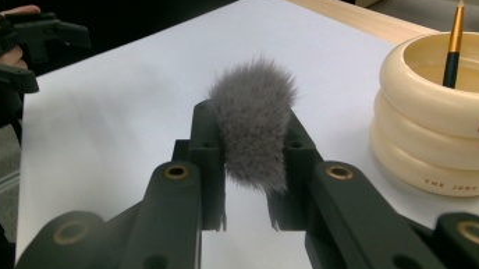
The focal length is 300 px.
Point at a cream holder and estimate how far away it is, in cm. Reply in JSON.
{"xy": [439, 126], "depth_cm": 20.0}
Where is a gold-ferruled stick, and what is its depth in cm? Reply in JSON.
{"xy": [451, 66], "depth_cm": 23.1}
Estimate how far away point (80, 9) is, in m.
0.919
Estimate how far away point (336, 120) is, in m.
0.323
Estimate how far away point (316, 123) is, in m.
0.325
